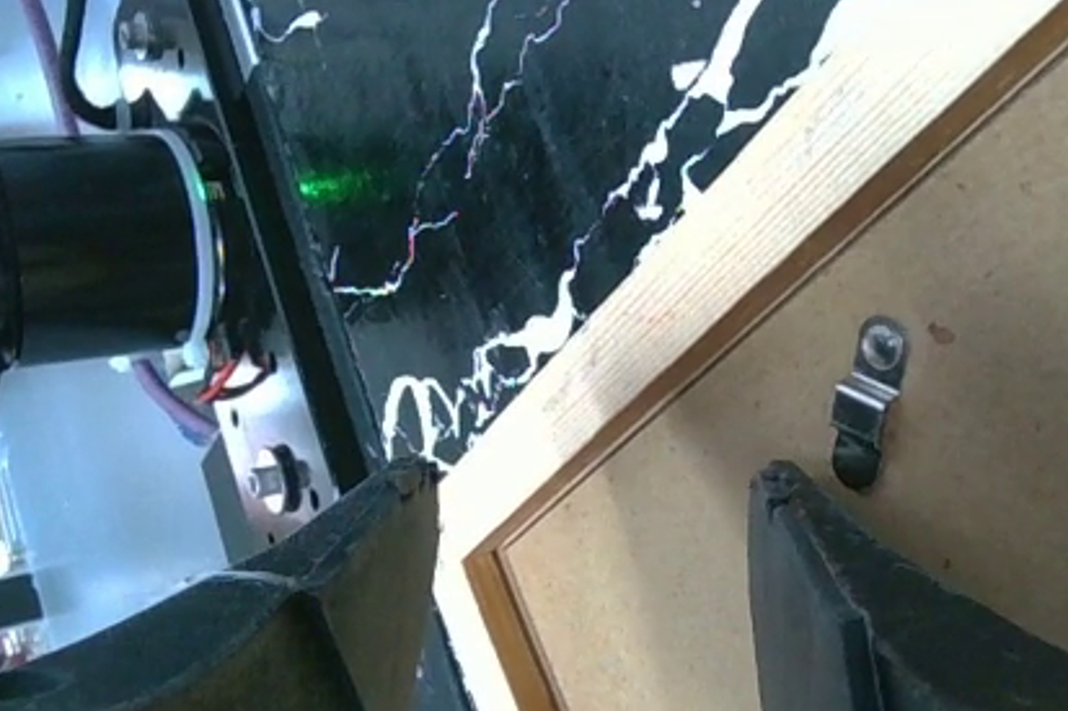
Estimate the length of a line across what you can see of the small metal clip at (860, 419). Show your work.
Physical size ~ 2.2 cm
Endpoints: (844, 481), (887, 319)
Size in pixels = sqrt((887 - 844)**2 + (481 - 319)**2) = 168 px
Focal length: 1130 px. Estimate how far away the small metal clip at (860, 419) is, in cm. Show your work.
Distance from the camera = focal length * physical size / size in pixels = 1130 * 2.2 / 168 = 14.8 cm
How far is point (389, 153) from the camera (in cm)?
25.1
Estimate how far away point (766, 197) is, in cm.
13.6
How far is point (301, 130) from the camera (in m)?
0.285
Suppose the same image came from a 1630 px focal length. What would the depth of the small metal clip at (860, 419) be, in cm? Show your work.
Distance from the camera = focal length * physical size / size in pixels = 1630 * 2.2 / 168 = 21.3 cm
